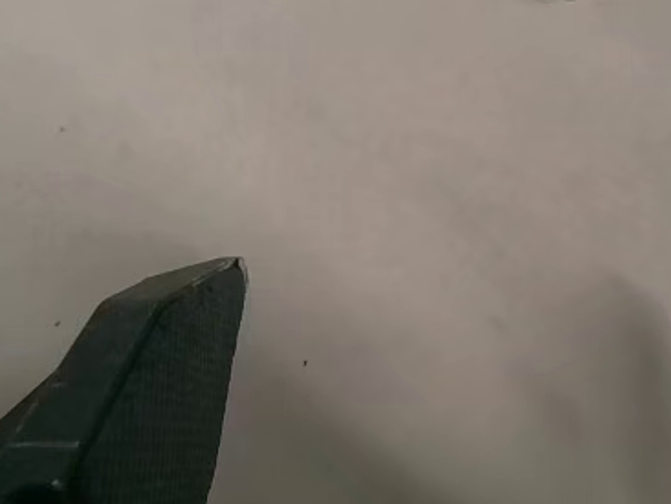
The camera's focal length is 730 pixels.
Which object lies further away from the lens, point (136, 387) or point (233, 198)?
point (233, 198)
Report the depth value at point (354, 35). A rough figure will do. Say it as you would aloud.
six inches
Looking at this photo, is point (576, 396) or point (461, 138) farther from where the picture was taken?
point (461, 138)
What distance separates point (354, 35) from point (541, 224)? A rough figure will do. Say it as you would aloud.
two inches
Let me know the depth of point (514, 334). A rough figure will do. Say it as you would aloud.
five inches
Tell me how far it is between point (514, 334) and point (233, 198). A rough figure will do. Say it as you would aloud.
two inches
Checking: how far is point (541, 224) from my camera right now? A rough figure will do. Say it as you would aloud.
five inches
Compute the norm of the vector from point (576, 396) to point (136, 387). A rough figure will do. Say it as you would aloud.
three inches
